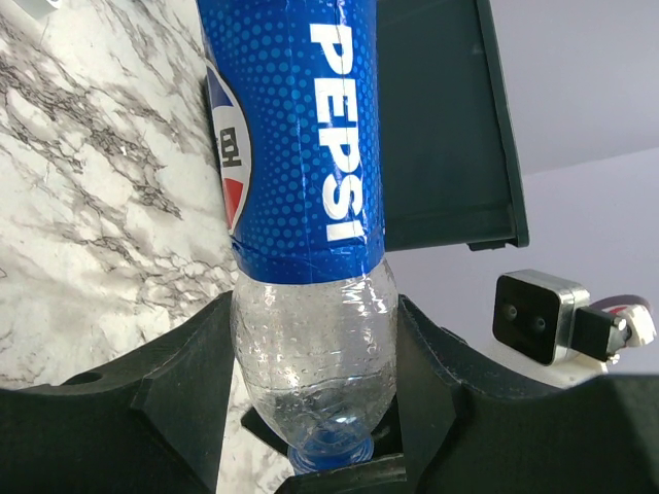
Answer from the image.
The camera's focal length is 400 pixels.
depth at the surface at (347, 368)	5.0 in
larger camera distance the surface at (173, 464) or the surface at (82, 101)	the surface at (82, 101)
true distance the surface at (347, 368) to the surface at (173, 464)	2.3 in
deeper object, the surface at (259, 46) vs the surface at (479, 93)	the surface at (479, 93)
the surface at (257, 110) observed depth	3.9 in
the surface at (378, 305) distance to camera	4.9 in
